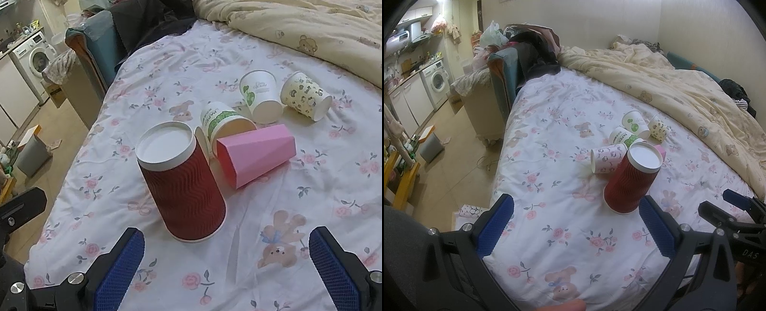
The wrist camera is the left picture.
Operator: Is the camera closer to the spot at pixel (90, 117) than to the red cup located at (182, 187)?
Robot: Nope.
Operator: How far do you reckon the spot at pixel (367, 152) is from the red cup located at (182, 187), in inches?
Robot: Approximately 10.6 inches.
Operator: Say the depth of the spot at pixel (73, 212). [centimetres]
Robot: Approximately 34.6 centimetres.
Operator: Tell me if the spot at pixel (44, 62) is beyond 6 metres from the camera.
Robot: Nope.
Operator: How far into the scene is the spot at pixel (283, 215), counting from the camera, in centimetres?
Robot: Approximately 25.6 centimetres.
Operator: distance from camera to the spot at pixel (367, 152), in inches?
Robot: Approximately 10.5 inches.
